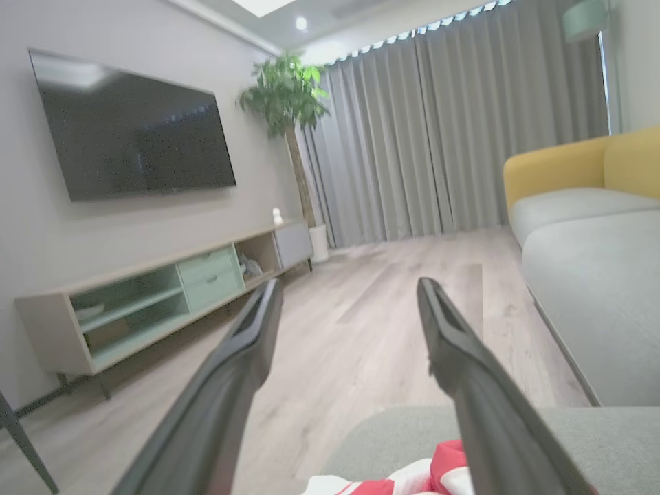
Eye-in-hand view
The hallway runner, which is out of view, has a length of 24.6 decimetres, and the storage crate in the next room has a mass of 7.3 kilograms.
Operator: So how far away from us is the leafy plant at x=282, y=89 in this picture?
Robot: 2.96 m.
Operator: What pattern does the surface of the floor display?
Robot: Wood-plank grain
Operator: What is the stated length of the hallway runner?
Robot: 24.6 decimetres
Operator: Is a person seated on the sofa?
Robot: No, nobody is seated there.
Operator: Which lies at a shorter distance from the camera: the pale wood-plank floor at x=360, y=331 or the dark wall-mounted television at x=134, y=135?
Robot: The pale wood-plank floor.
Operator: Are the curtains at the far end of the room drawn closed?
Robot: Yes, they are closed.
